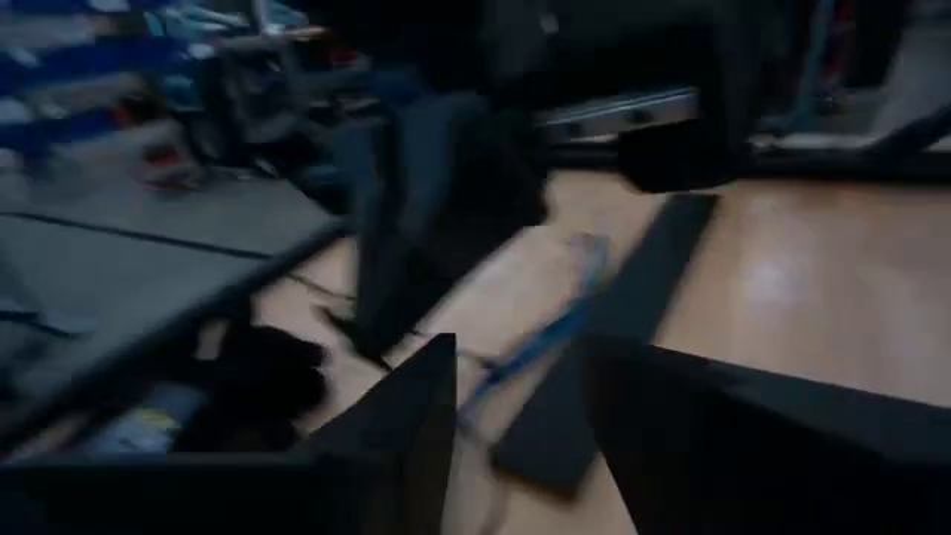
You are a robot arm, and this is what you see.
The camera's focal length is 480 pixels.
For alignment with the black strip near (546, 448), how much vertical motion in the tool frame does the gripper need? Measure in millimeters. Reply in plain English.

The up/down move of the end effector in its own frame that lines it up with the black strip near (546, 448) is 116 millimetres down.

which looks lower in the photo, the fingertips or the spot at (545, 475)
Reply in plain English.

The spot at (545, 475) is lower in the photo.

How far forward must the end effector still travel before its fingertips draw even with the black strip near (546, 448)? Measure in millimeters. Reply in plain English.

Looking down the gripper's axis, the fingertips are behind the black strip near (546, 448) by 108 millimetres.

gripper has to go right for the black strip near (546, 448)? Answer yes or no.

Yes

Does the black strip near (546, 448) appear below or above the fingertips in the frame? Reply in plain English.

The black strip near (546, 448) appears below the fingertips in the frame.

